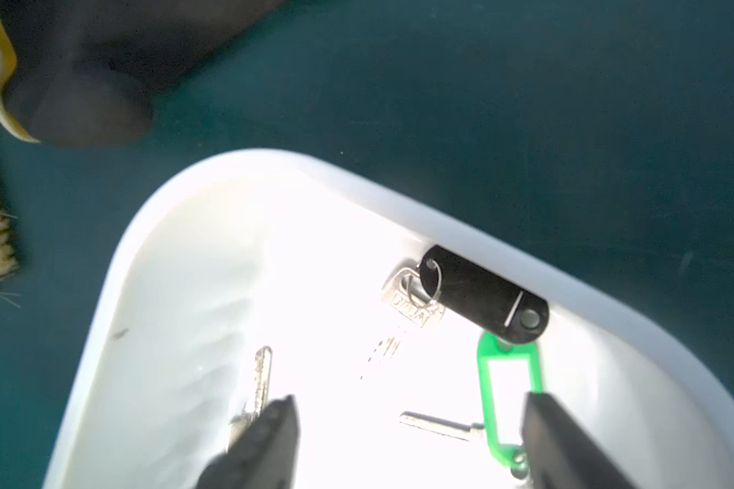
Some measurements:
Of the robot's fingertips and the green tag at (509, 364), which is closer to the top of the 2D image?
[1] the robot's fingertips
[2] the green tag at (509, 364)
[2]
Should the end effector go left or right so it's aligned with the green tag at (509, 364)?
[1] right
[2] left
[1]
